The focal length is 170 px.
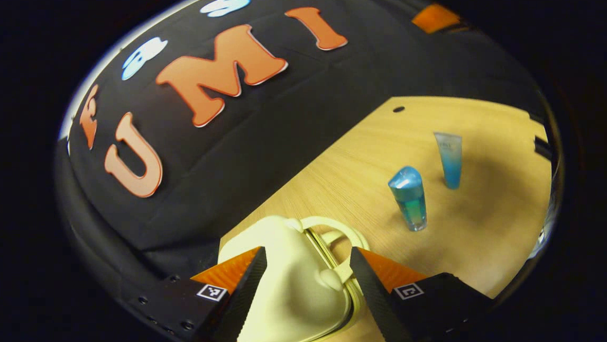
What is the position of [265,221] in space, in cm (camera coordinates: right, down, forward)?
(-7.3, 10.8, 30.2)

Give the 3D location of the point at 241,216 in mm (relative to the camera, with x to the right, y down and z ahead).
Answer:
(-269, 223, 676)

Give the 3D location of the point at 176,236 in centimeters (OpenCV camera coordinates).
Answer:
(-61.3, 34.9, 58.4)

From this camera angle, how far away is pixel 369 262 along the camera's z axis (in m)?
0.101

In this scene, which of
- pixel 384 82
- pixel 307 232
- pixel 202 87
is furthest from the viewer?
pixel 384 82

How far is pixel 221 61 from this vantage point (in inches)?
16.04

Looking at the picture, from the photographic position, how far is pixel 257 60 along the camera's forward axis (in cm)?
44.8

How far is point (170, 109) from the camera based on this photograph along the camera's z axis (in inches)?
16.46

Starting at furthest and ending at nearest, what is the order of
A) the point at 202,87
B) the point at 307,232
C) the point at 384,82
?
the point at 384,82, the point at 202,87, the point at 307,232

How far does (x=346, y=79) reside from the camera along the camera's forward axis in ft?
1.779

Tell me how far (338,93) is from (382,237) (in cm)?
56.3

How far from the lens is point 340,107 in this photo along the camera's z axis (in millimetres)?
609

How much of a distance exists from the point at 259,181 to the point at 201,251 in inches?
21.07

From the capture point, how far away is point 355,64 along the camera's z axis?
0.509 m

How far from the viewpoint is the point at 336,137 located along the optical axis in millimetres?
668

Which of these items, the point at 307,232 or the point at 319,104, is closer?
the point at 307,232

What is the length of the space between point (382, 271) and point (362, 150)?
1.495 ft

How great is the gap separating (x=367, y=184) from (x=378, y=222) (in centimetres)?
12.3

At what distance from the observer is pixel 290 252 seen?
0.221m

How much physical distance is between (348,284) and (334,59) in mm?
716

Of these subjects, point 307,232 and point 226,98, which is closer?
point 307,232

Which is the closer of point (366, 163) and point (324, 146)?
point (366, 163)

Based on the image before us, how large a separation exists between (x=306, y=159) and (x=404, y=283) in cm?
62.8
